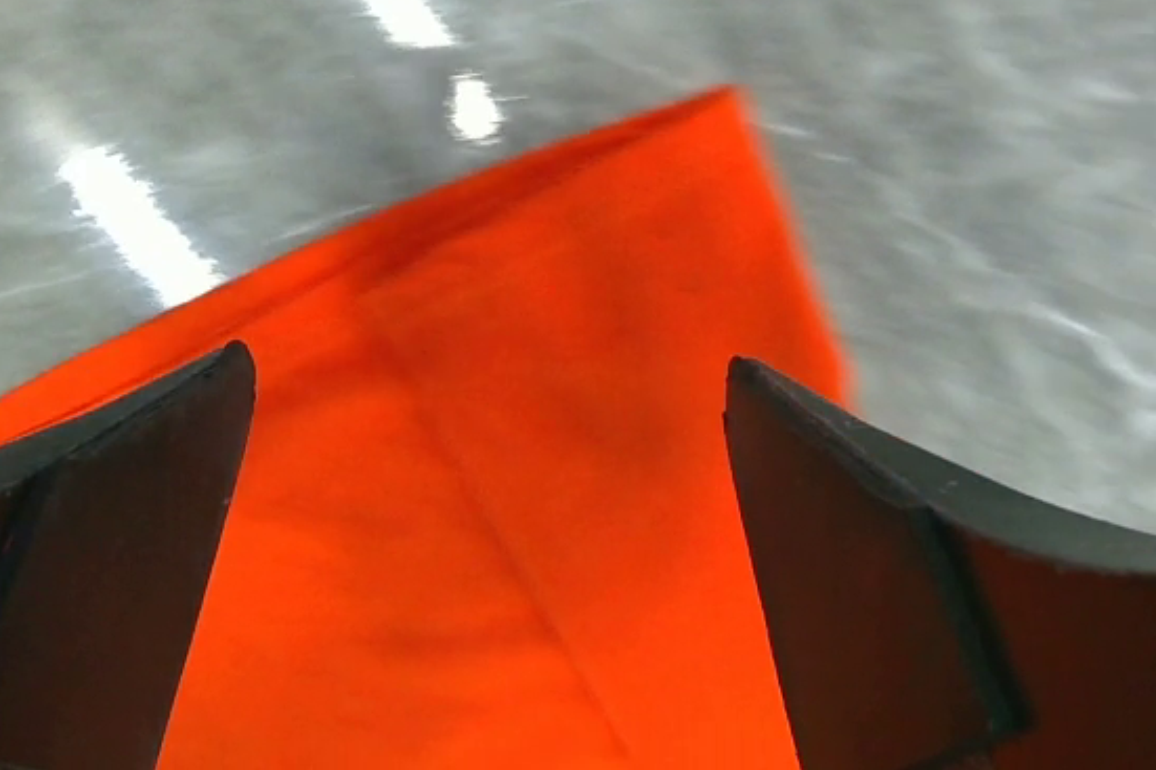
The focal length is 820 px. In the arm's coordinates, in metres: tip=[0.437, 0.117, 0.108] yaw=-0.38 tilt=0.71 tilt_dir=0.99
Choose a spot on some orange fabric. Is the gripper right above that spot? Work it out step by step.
Orange fabric: pixel (483, 567)
Spot straight below the gripper: (446, 276)
Offset right in the picture ≈ 0.012 m
Offset up in the picture ≈ -0.094 m
Picture right, in the arm's axes = (cos(yaw), sin(yaw)) = (cos(-0.38), sin(-0.38)) = (0.929, -0.371)
Picture up, in the arm's axes = (-sin(yaw), cos(yaw)) = (0.371, 0.929)
Move = offset right × picture right + offset up × picture up = 0.012 × (0.929, -0.371) + (-0.094) × (0.371, 0.929) = (-0.024, -0.092) m
Target = tip + move = (0.437, 0.117) + (-0.024, -0.092) = (0.413, 0.025) m
Distance to move = √((-0.024)² + (-0.092)²) = 0.095 m
Lined up (within 0.02 m)? 0.095 ≥ 0.02, so no
